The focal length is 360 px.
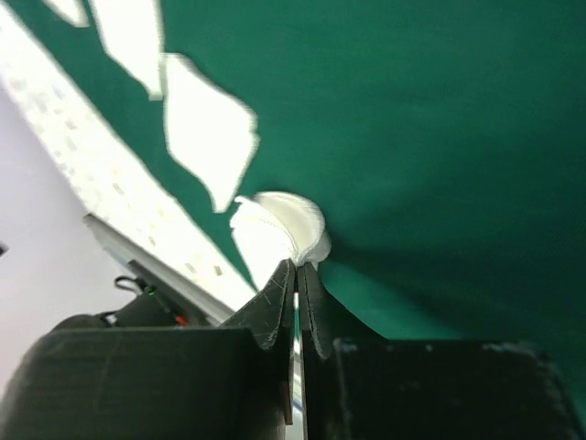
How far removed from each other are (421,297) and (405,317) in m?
0.02

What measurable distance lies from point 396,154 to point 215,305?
30.3 centimetres

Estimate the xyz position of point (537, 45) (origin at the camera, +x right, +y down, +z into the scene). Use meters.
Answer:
(0.044, -0.033, 0.066)

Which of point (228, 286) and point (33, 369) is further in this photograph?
point (228, 286)

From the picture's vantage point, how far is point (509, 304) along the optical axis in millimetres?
103

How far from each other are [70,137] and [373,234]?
1.276ft

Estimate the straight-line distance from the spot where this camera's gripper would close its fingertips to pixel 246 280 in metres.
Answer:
0.10

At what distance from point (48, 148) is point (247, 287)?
0.45m

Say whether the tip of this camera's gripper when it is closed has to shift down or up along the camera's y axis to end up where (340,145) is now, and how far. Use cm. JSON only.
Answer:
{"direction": "up", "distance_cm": 4.3}

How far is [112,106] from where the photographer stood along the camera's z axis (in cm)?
23.5

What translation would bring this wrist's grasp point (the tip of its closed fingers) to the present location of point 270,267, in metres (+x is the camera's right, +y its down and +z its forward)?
(-0.012, 0.000, 0.011)

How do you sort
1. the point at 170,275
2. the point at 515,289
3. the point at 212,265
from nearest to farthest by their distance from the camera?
the point at 515,289 < the point at 212,265 < the point at 170,275

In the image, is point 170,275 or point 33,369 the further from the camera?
point 170,275

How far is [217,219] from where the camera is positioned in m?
0.22

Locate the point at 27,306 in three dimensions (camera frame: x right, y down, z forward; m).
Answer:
(-0.468, 0.138, 0.609)

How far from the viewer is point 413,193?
4.13 inches

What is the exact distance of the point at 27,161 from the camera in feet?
1.83

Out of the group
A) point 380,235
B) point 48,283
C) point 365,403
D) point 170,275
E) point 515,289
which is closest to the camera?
point 365,403

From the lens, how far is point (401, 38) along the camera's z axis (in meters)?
0.08

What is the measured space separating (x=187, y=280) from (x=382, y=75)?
33.9cm

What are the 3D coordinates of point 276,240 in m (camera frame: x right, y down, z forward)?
(-0.009, 0.006, 0.144)

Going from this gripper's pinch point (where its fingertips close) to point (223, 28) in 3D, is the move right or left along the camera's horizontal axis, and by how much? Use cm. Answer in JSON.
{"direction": "left", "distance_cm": 2.5}

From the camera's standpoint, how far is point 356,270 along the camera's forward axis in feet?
0.48

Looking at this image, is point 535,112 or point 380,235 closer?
point 535,112

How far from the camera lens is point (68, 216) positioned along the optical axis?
0.62 meters

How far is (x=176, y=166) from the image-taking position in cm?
21.6

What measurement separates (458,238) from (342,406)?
0.08 m
